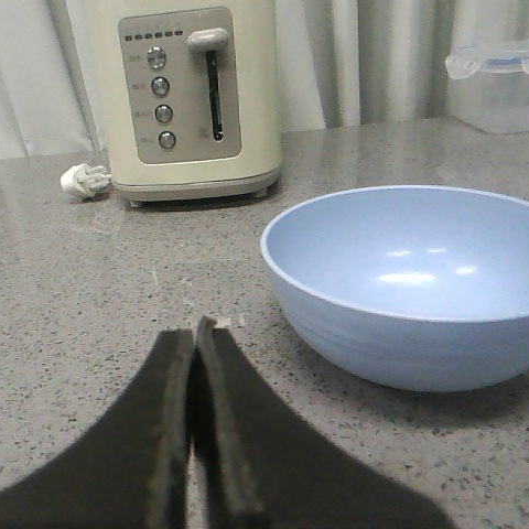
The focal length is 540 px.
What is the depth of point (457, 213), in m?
0.284
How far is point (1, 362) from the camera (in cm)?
28.5
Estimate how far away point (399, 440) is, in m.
0.209
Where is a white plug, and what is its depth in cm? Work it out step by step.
Position in the image: (83, 181)
Edges: (85, 164), (85, 197)
Apparent size = 197 - 164 = 33 px
Physical size: about 3.1 cm
Depth = focal length * physical size / apparent size = 540 * 3.1 / 33 = 50.7 cm
